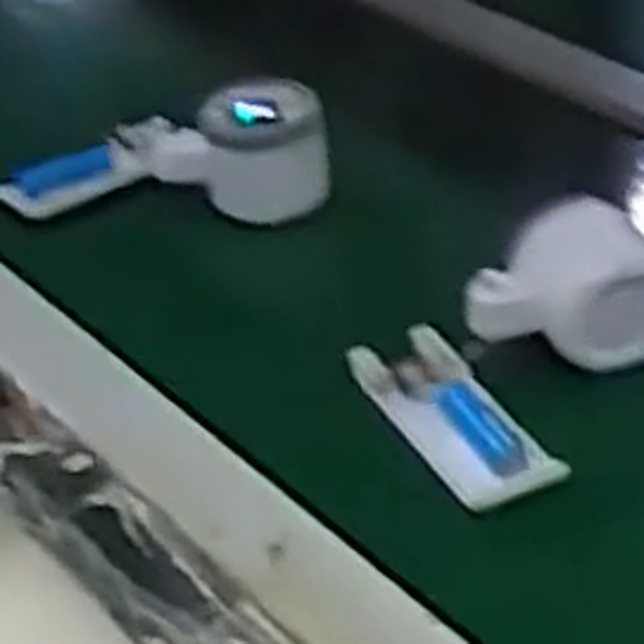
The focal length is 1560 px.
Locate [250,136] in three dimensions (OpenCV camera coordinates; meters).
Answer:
(-0.034, -0.089, 0.748)

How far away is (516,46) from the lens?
89.7 cm

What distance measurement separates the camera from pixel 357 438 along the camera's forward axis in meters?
0.80

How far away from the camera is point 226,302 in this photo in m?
0.78

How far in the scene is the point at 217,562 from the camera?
1.880 ft

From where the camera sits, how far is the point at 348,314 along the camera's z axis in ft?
2.52

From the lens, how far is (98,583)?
569 millimetres

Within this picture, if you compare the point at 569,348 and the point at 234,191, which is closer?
the point at 569,348

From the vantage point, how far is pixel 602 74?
861 millimetres

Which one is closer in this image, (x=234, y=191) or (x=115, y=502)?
(x=115, y=502)

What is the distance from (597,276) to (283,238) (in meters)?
0.20

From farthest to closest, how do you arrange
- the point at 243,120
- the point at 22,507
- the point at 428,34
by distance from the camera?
1. the point at 428,34
2. the point at 243,120
3. the point at 22,507

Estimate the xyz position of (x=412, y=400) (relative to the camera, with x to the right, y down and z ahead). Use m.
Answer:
(0.036, 0.031, 0.629)

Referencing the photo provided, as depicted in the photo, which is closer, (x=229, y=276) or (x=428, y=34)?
(x=229, y=276)

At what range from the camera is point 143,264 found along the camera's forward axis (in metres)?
0.78

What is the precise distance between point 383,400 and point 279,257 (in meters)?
0.15

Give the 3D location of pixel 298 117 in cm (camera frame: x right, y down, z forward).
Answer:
(-1.2, -9.9, 75.7)

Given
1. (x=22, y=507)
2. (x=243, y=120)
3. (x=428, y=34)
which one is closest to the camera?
(x=22, y=507)

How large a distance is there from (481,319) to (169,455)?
0.449 ft

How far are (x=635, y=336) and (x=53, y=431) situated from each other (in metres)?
0.24

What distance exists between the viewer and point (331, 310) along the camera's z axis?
0.77m

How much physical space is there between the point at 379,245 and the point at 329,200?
33mm
